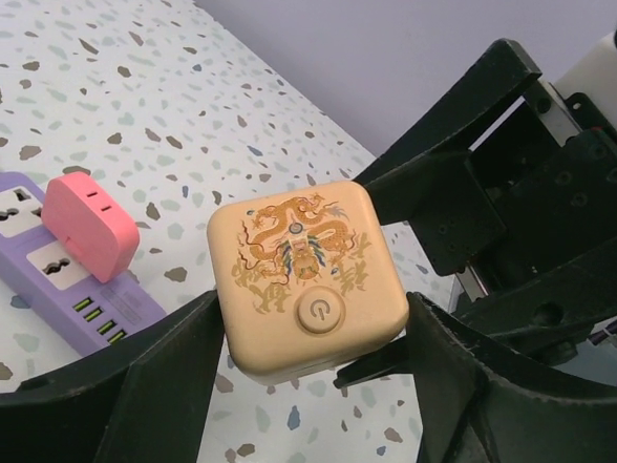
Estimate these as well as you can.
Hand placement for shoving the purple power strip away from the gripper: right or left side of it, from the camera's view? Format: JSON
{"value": "right"}

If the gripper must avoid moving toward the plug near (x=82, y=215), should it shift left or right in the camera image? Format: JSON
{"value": "right"}

